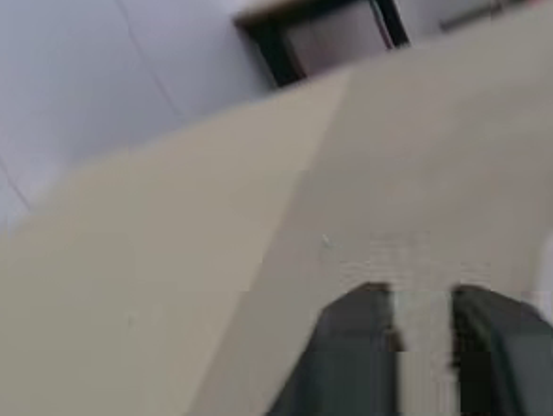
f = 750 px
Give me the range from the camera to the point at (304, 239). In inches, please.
18.0 in
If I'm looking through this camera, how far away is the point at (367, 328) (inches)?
3.1 in
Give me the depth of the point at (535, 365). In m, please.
0.071 m
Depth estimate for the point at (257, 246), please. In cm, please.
47.9 cm
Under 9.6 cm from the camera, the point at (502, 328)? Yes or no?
yes
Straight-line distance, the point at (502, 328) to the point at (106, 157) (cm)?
88.8 cm
